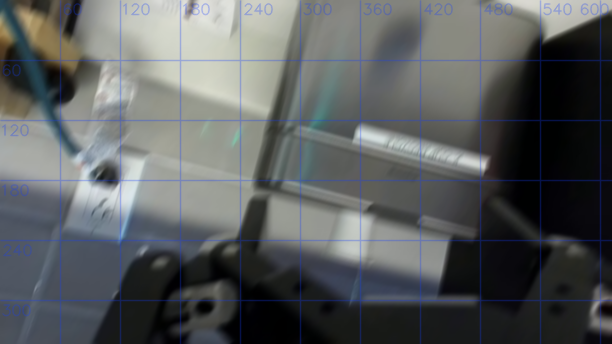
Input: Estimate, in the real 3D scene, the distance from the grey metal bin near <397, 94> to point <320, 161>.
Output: 9.1 cm
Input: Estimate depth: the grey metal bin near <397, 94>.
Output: 33.9 cm
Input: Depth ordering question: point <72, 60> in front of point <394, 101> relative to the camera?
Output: nope
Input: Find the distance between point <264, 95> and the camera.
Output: 54.7 cm
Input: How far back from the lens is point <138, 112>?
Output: 51.1 cm
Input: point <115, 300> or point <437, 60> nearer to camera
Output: point <115, 300>
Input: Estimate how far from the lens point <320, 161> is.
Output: 32.3 cm
